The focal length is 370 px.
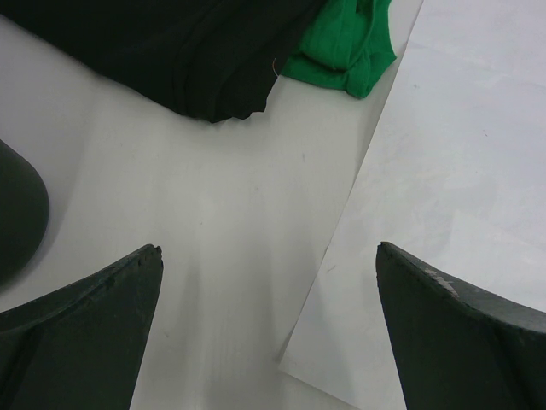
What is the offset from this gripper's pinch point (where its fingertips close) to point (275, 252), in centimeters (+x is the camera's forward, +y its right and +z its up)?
(5.5, 0.4, -0.7)

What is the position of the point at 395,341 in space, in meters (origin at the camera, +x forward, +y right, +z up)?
(0.125, 0.042, -0.046)

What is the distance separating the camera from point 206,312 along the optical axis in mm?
188

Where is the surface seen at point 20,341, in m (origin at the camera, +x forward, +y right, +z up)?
(0.065, -0.045, -0.024)

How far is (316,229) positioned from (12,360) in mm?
164

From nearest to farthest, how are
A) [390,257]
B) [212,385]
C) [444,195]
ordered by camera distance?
[390,257] → [212,385] → [444,195]

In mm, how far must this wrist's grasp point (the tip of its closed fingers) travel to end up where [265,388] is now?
71

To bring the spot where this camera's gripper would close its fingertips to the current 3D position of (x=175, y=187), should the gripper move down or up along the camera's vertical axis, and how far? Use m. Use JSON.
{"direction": "up", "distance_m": 0.029}

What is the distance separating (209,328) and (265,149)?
0.113m

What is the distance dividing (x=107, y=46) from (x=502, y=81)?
0.920 feet

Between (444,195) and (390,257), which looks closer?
(390,257)

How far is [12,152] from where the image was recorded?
0.658 ft

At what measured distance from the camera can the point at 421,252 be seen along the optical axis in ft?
0.674

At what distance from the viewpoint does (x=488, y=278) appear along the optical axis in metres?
0.200

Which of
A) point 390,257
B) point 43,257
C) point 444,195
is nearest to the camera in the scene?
point 390,257

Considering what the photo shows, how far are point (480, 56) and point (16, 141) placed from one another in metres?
0.333

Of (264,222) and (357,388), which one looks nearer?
(357,388)

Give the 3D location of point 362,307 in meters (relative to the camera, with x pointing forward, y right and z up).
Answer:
(0.191, 0.046, -0.053)

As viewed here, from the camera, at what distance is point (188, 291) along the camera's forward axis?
0.192 metres

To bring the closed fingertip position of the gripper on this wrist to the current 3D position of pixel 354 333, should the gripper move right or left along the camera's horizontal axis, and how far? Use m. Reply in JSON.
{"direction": "right", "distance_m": 0.043}

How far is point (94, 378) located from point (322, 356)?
116 millimetres

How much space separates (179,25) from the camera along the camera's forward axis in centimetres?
22.2

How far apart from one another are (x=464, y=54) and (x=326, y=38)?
117mm

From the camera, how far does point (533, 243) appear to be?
0.210m

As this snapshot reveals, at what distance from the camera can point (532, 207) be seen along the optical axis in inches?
8.71

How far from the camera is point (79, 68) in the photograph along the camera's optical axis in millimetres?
260
